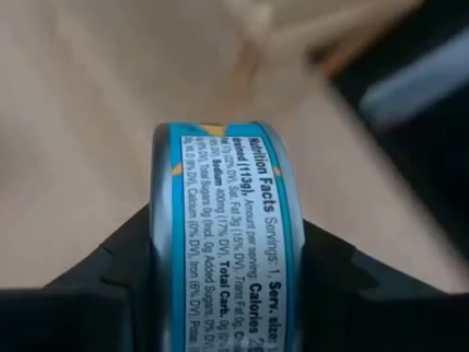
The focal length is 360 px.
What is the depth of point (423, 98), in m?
1.128
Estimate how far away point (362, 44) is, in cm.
42.5
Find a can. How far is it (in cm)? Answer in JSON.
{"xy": [225, 215], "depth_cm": 7.9}
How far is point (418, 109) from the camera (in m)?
1.148
